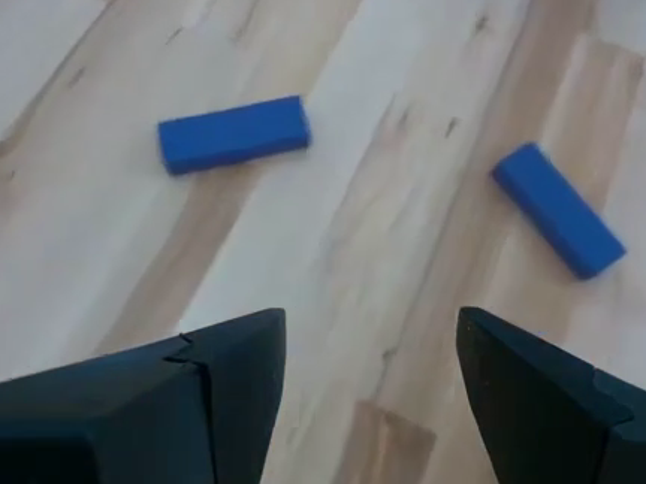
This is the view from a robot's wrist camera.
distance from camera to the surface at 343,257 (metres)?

Close to 0.246 m.

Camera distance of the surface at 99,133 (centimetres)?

Close to 25.9 cm.

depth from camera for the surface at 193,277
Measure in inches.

I'd estimate 9.4 in.

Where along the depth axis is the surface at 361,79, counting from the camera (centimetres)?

Roughly 28.1 cm from the viewpoint.

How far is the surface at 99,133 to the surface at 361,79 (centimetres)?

Approximately 14.8 cm.

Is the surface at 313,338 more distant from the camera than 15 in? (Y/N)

N

